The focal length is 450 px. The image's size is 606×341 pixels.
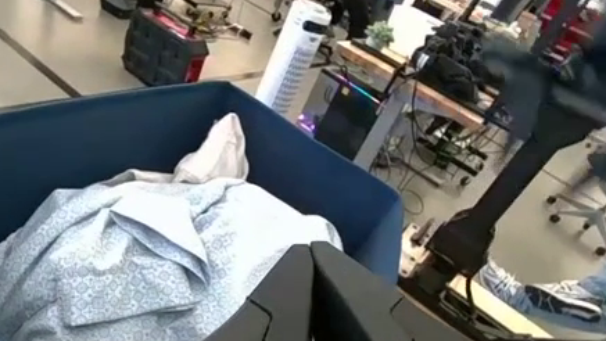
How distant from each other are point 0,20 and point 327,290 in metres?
3.25

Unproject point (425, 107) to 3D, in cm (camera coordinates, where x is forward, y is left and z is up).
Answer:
(218.9, -57.0, 29.6)

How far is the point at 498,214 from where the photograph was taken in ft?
2.27

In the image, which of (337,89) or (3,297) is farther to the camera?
(337,89)

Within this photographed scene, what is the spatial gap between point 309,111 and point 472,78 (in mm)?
990

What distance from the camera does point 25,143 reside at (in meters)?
0.34

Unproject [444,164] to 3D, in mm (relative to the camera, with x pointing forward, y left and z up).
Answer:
(3504, -1060, 44)

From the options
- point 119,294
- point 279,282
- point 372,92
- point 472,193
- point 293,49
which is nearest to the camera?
point 279,282

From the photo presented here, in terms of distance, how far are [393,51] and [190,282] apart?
2.18 meters

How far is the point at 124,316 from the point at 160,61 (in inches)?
99.87

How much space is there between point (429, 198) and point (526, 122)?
260.5cm

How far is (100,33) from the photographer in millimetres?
3032

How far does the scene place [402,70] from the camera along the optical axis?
2.20m

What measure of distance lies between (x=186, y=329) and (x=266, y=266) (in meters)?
0.08

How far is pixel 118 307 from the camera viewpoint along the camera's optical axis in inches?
11.62

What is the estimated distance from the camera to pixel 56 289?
293 mm

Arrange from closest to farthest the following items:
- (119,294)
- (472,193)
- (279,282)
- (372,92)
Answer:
1. (279,282)
2. (119,294)
3. (372,92)
4. (472,193)

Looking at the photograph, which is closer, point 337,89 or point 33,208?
point 33,208

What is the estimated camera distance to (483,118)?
2170mm

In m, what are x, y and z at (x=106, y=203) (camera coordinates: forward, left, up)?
(0.337, 0.154, -0.025)

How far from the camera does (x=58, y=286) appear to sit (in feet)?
0.94

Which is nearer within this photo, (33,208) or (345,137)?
(33,208)

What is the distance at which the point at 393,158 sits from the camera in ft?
10.07
